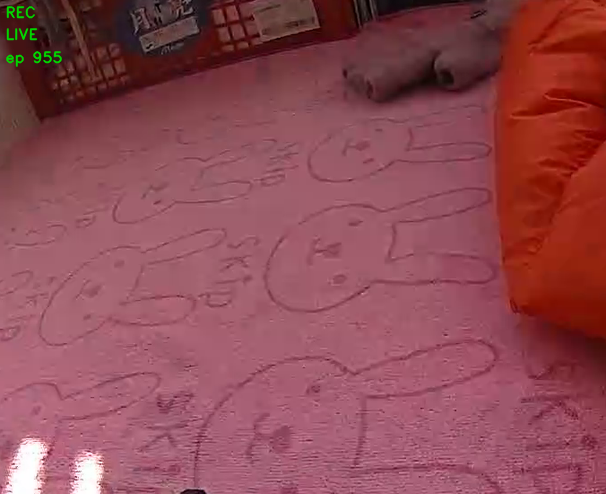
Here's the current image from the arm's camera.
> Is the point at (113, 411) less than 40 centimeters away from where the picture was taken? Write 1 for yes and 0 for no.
1
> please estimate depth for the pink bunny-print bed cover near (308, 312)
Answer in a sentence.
The camera is 26.1 centimeters from the pink bunny-print bed cover near (308, 312).
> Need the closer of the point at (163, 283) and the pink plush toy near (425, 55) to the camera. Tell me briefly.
The point at (163, 283), it seems.
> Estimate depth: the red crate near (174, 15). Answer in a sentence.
The red crate near (174, 15) sits about 59.8 centimeters away.
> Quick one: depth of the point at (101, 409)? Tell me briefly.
25.0 centimeters, roughly.
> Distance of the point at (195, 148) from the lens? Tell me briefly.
Roughly 44.7 centimeters.
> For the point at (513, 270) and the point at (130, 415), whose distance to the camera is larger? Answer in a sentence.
The more distant is the point at (130, 415).
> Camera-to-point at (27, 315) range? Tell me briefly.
Somewhere near 33.0 centimeters.
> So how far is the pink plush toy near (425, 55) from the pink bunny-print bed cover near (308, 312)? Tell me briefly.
approx 22.2 centimeters
